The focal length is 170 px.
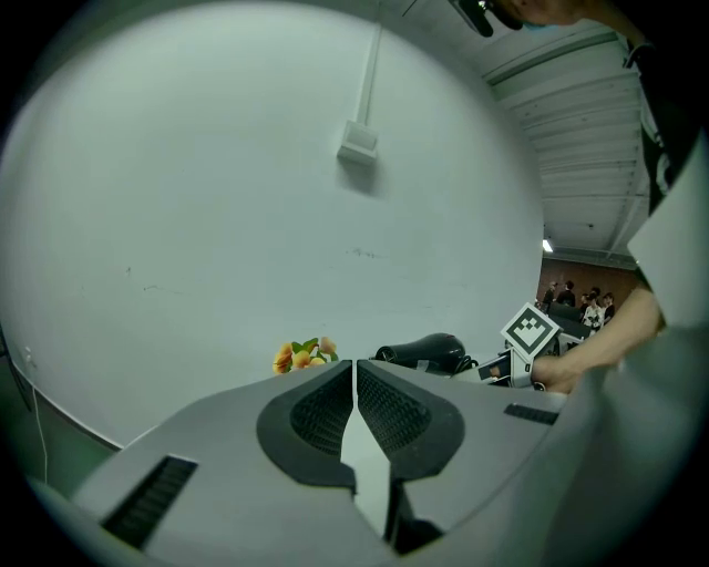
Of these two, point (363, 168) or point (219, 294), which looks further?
point (363, 168)

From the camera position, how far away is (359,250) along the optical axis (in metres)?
0.39

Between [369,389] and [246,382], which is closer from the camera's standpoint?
[369,389]

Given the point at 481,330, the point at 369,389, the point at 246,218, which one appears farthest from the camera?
the point at 481,330

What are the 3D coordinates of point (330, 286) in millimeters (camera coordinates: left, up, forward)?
(55, -10, 379)

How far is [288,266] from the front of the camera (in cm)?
33.7

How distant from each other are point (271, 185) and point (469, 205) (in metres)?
0.64

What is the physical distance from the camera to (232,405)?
4.9cm

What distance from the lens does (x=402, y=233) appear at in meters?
0.43

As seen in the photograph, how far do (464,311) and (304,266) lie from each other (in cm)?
62.1

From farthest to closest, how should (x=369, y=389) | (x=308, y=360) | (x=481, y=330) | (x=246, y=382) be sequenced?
1. (x=481, y=330)
2. (x=246, y=382)
3. (x=308, y=360)
4. (x=369, y=389)

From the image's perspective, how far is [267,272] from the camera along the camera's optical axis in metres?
0.32

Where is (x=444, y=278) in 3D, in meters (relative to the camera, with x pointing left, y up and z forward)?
(-0.299, 0.012, 0.517)

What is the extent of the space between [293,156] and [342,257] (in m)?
0.25

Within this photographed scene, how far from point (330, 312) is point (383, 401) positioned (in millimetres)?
321

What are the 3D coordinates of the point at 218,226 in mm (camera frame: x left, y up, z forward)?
(271, 111, 270)

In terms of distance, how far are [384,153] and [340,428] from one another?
0.52 m

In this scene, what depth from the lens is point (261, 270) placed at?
31.8cm

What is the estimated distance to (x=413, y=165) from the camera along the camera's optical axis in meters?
0.41

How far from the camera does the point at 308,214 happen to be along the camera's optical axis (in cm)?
33.4

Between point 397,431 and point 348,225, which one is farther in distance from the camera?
point 348,225

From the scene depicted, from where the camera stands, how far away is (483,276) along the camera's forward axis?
61.4cm

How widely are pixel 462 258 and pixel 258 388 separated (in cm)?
65.6
